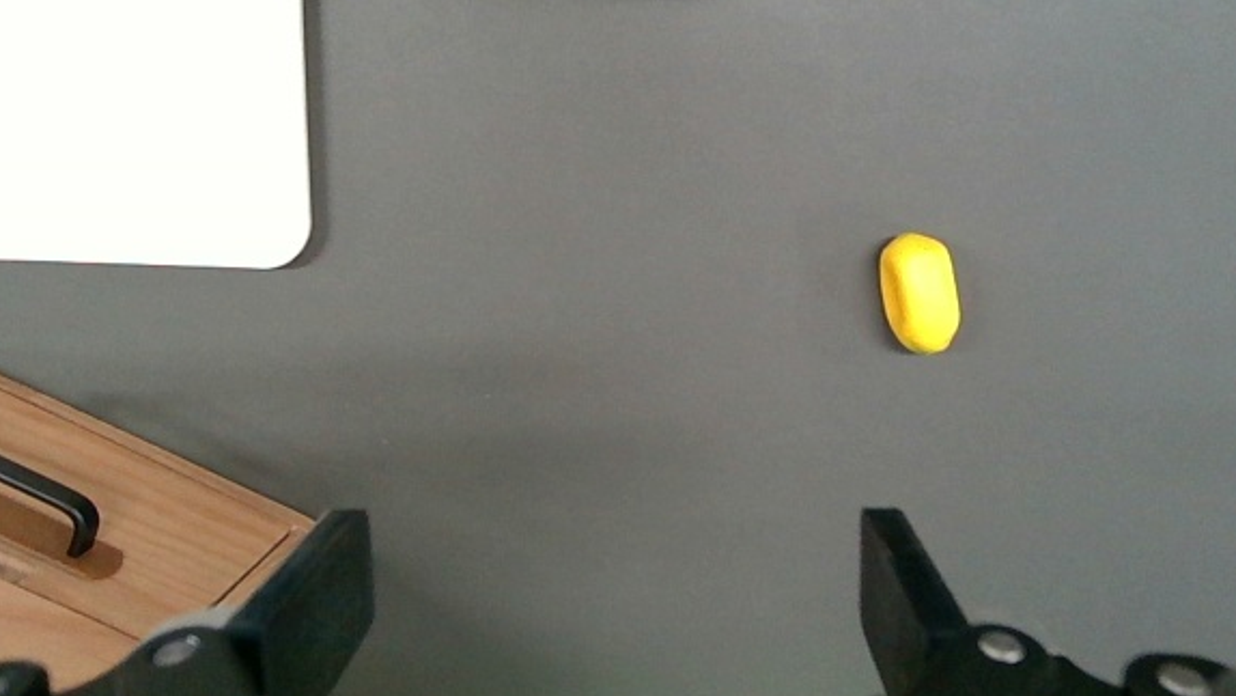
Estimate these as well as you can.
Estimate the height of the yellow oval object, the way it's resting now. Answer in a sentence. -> In this pose, the height of the yellow oval object is 45 millimeters.
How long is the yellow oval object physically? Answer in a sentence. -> Lengthwise, the yellow oval object comes in at around 80 millimeters.
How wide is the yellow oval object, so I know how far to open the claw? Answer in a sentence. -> For the yellow oval object, the width is 46 millimeters.
